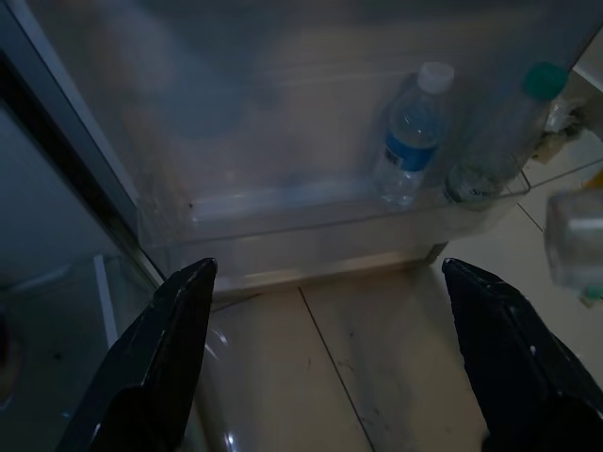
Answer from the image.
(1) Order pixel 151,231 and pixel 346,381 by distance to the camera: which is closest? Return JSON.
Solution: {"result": "pixel 151,231"}
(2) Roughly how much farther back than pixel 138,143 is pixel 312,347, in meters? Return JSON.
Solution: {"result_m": 0.330}
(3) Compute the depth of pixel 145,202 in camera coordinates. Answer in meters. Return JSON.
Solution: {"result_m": 0.375}
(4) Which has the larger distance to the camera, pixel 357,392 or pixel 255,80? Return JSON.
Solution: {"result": "pixel 357,392"}
